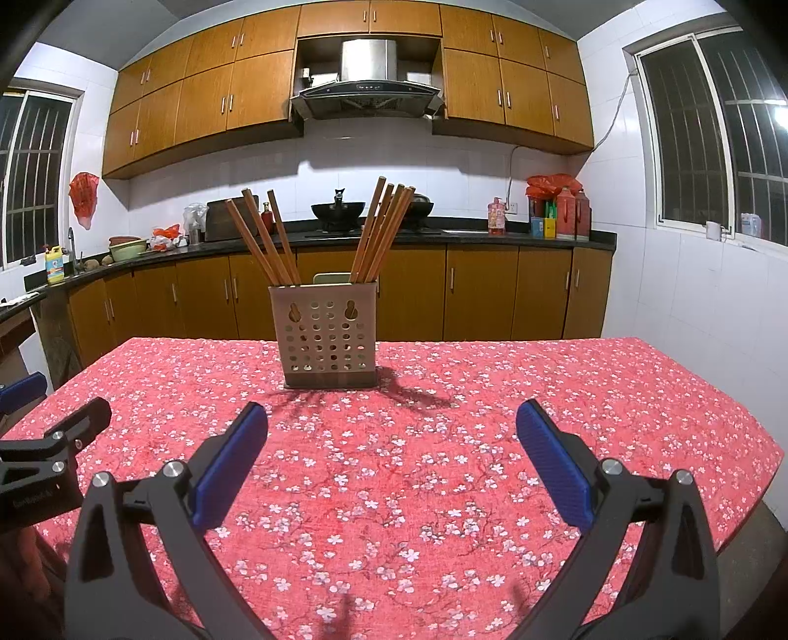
[request] Towing the chopstick at pixel (370, 225) and the range hood at pixel (368, 87) away from the lens together, is the range hood at pixel (368, 87) the trailing one?
[reply] no
[request] In standard pixel coordinates, does the range hood at pixel (368, 87) have a larger x-coordinate than the wooden stick at pixel (242, 227)?
[reply] yes
[request] A rangefinder aimed at the range hood at pixel (368, 87) accidentally measured the chopstick at pixel (370, 225) instead. Is the resulting reading for the range hood at pixel (368, 87) too high or too low?
[reply] too low
[request] Suppose a bug flipped the camera feed horizontally. Would the chopstick at pixel (370, 225) then show up to the right or left of the wooden stick at pixel (242, 227)?
[reply] left
[request] If the photo is revealed on screen with an upward wipe, which of the wooden stick at pixel (242, 227) or the range hood at pixel (368, 87) shows up first?
[reply] the wooden stick
